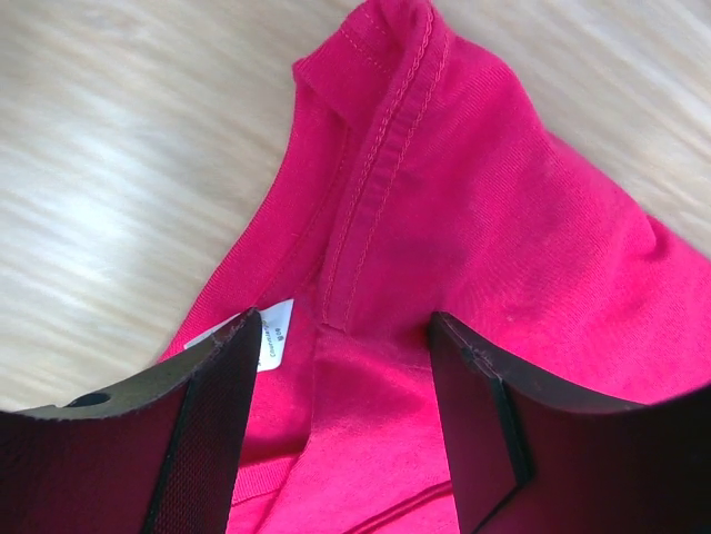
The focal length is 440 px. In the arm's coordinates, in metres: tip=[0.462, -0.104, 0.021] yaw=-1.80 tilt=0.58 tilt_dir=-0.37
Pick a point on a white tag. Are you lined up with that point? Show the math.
White tag: pixel (278, 316)
Where the gripper would land: (346, 322)
Gap right in the picture ≈ -0.023 m
Gap up in the picture ≈ 0.003 m
Picture right, in the arm's axes = (cos(yaw), sin(yaw)) = (cos(-1.80), sin(-1.80)) = (-0.227, -0.974)
Picture up, in the arm's axes = (-sin(yaw), cos(yaw)) = (0.974, -0.227)
Move = gap right × picture right + gap up × picture up = -0.023 × (-0.227, -0.974) + 0.003 × (0.974, -0.227) = (0.008, 0.022) m
Goal = tip + move = (0.462, -0.104) + (0.008, 0.022) = (0.470, -0.082) m
Length of the move = √(0.008² + 0.022²) = 0.023 m
Lined up (within 0.02 m)? 0.023 ≥ 0.02, so no
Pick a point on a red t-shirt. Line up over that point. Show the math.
Red t-shirt: pixel (426, 195)
Where the gripper would land: (346, 322)
Gap right in the picture ≈ 0.026 m
Gap up in the picture ≈ 0.043 m
Picture right, in the arm's axes = (cos(yaw), sin(yaw)) = (cos(-1.80), sin(-1.80)) = (-0.227, -0.974)
Picture up, in the arm's axes = (-sin(yaw), cos(yaw)) = (0.974, -0.227)
Move = gap right × picture right + gap up × picture up = 0.026 × (-0.227, -0.974) + 0.043 × (0.974, -0.227) = (0.036, -0.035) m
Goal = tip + move = (0.462, -0.104) + (0.036, -0.035) = (0.498, -0.139) m
Length of the move = √(0.036² + (-0.035)²) = 0.050 m
Lined up to begin with (within 0.02 m)? 0.050 ≥ 0.02, so no
